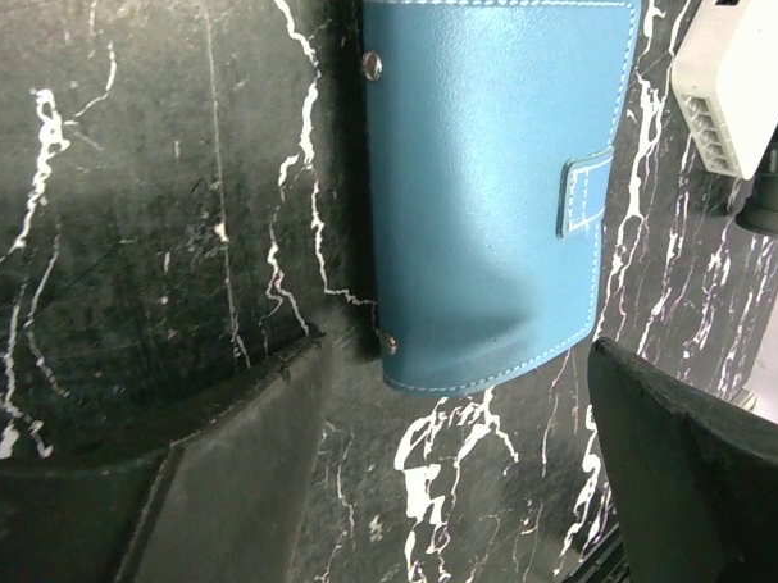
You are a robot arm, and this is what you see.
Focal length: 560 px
[request] How far should I advance the hand so its fingertips are level with the card holder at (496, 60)?
[reply] 31 mm
[request] Looking at the image, how far left or right of the fingertips is the card holder?
[reply] right: 9 mm
